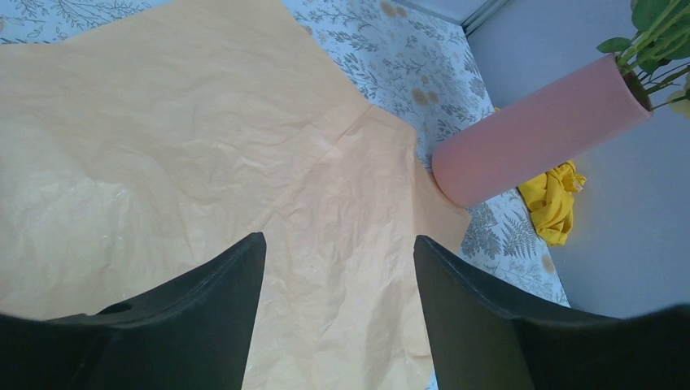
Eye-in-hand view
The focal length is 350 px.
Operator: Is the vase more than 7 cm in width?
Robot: Yes.
